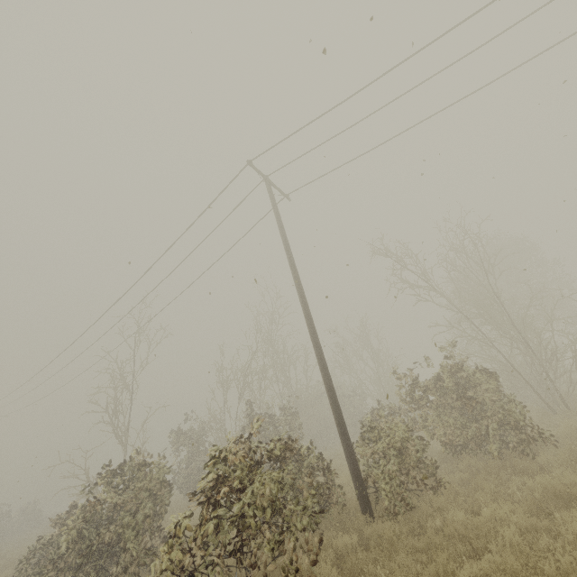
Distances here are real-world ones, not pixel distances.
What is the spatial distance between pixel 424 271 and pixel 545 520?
43.7 feet

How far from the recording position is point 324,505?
795 centimetres

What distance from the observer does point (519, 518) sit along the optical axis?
17.4 ft

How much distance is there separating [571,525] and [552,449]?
530cm

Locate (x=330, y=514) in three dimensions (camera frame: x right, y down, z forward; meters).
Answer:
(1.17, 6.33, 8.09)

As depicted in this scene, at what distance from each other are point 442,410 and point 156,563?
29.9 ft

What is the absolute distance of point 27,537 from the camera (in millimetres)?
22219

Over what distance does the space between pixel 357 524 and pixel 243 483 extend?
12.0 ft

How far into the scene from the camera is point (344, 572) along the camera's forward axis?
5.61m

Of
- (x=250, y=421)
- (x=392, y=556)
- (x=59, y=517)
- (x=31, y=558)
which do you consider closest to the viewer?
(x=392, y=556)

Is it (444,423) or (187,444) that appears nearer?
(444,423)

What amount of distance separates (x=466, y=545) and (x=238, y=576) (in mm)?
4686

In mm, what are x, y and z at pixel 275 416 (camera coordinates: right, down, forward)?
(-710, 6979, 15672)

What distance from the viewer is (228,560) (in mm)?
6289

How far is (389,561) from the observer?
514 centimetres

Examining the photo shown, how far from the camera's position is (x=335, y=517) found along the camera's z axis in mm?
7516

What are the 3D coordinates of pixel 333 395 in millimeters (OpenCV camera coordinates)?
(1294, 3098, 8367)

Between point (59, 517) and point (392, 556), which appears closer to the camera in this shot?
point (392, 556)

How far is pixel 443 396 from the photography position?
10.1m

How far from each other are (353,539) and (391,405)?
6521 millimetres

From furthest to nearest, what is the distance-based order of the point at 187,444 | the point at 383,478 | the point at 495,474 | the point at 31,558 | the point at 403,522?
the point at 187,444 > the point at 31,558 > the point at 495,474 > the point at 383,478 > the point at 403,522

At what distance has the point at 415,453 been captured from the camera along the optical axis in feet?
24.6

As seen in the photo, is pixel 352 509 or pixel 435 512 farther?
pixel 352 509
